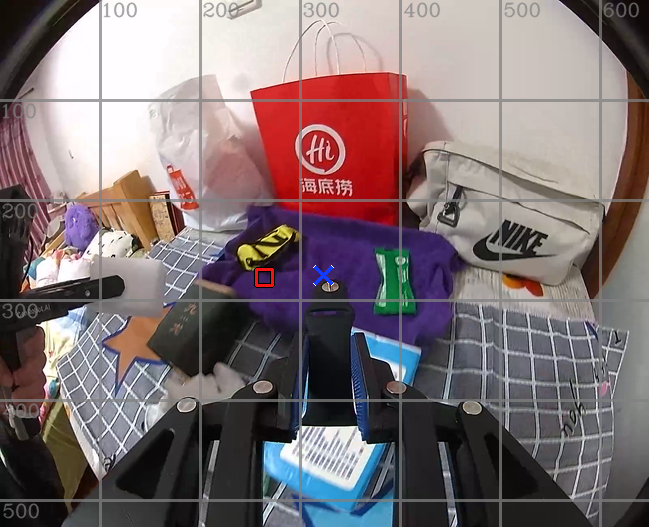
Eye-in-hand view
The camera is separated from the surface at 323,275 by 14.5 inches.
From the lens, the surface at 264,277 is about 15.0 inches away.
